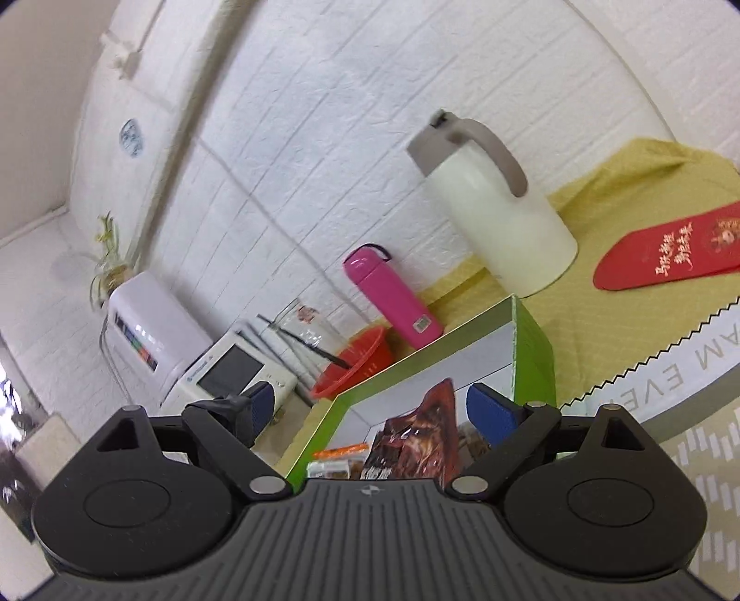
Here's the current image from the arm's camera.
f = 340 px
**Estimate the camera's range to the surface at [382, 421]. Report lengths in inches. Leave out the unit.**
17.7

**When you look at this photo, can you tell me which of the two, the surface at [126, 383] or the surface at [397, 321], is positioned farther away from the camera that took it?**
surface at [126, 383]

**What depth would a depth sensor at the camera report for the surface at [106, 115]? Report lengths in inches. Leave out the unit.**
27.5

**Okay, the surface at [301, 10] versus the surface at [202, 71]: which one's closer to the camera?**
surface at [301, 10]

**How far is the surface at [135, 174] from me, looking through this camera? Report lengths in inches. Leave out the unit.**
29.7

**Distance, the surface at [106, 115] to the surface at [397, 321]? Report lengths in inches. Leave out the unit.**
41.1

**Determine the distance from the surface at [126, 383] to the surface at [202, 71]. Report lengths in inches. Leave out the unit.**
39.7

